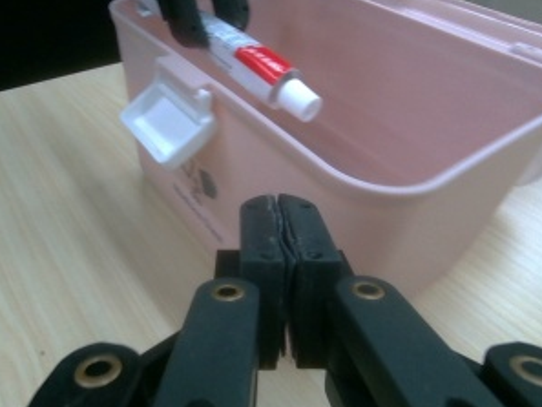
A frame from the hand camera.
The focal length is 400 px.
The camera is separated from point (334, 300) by 6.8 centimeters.
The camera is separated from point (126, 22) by 19.9 centimeters.
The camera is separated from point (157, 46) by 18.2 centimeters.
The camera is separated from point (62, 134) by 33.7 centimeters.
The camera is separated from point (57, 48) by 52.6 centimeters.
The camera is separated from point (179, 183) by 24.0 centimeters.
